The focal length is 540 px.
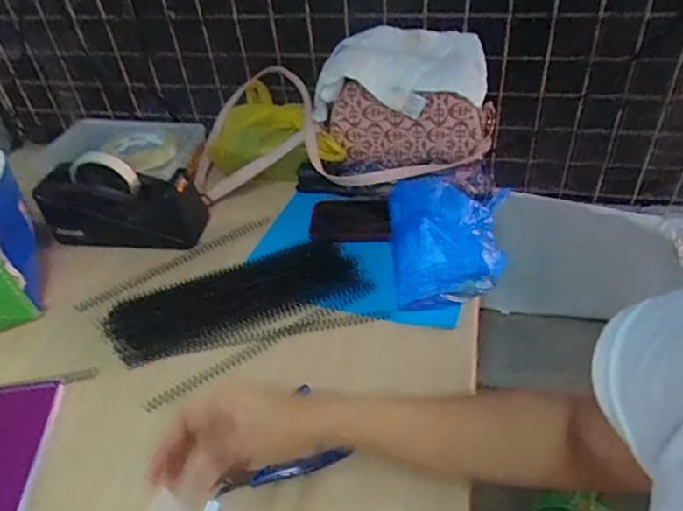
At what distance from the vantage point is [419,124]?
79.5 cm

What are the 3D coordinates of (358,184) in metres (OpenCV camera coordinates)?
(0.025, -0.106, 0.795)

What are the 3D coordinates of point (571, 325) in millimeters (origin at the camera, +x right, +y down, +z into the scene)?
(471, 143, 1099)

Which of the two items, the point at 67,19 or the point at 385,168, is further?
the point at 67,19

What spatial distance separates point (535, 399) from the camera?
1.427 feet

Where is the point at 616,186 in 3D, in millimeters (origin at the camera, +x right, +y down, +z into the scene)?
(485, -121, 947)

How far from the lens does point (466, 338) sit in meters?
0.606

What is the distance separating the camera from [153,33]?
0.903 m

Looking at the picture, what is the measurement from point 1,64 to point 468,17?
868 mm

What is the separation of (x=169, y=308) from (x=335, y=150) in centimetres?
35.4

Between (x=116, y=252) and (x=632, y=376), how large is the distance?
67.8 centimetres

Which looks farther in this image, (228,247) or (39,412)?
(228,247)

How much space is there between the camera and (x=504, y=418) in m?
0.423

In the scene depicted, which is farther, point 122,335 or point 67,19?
point 67,19

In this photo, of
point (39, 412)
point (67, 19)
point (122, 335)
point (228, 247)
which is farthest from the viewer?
point (67, 19)

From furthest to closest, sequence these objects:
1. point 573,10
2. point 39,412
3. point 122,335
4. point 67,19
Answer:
point 67,19, point 573,10, point 122,335, point 39,412

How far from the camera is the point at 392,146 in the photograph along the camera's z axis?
32.32 inches

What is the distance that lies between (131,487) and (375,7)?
68.9 cm

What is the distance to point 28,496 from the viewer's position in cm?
49.4

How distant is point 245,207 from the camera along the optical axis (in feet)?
2.782

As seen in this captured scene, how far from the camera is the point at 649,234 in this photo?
988 mm

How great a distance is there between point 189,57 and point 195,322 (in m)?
0.508

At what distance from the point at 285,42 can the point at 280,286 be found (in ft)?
1.403
